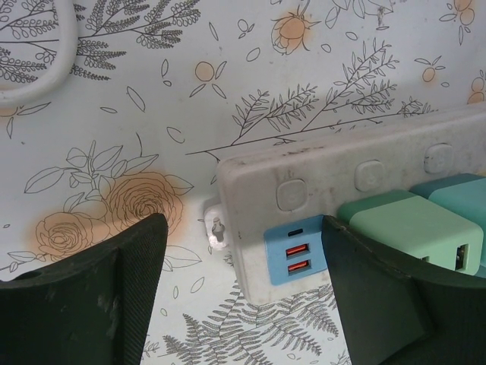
Query: which way to nudge the arm for the white power strip, left or right
Result: right
Query: How far forward of the tool tip is the white power strip, along the tool axis, in mm? Digits only.
Result: 5
